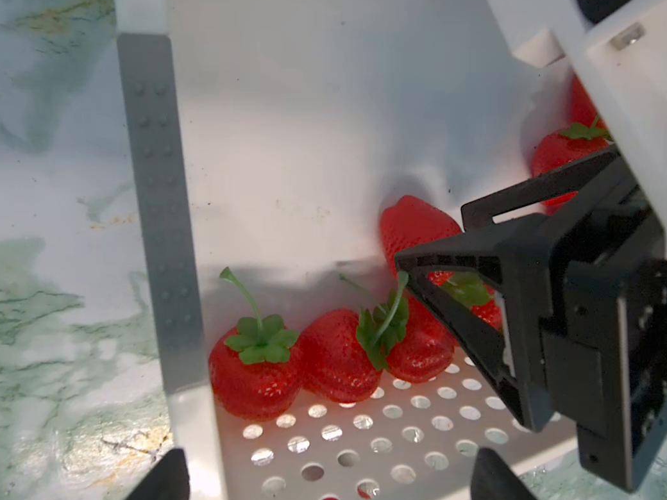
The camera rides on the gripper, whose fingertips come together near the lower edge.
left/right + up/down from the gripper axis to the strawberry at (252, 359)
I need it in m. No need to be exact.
left 0.03 m, down 0.03 m
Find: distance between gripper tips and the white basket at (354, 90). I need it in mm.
approximately 158 mm
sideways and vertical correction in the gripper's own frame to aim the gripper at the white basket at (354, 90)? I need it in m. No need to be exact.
right 0.02 m, up 0.05 m
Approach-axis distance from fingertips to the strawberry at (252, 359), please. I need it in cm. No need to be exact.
approximately 7 cm
